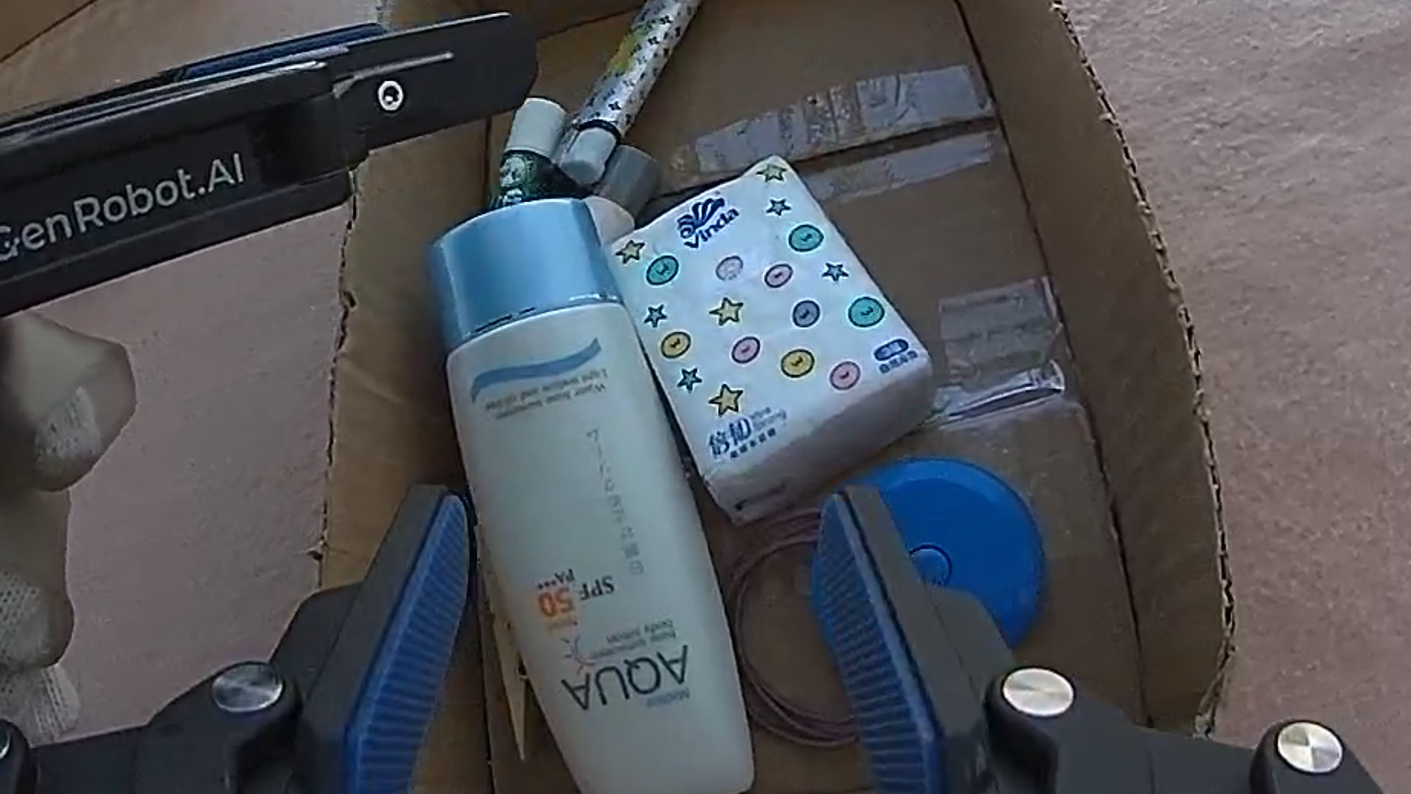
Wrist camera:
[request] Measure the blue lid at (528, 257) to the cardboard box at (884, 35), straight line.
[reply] Roughly 0.129 m
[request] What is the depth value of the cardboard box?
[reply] Roughly 0.269 m
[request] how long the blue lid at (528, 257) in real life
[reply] Roughly 0.042 m
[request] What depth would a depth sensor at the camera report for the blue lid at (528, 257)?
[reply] Roughly 0.219 m
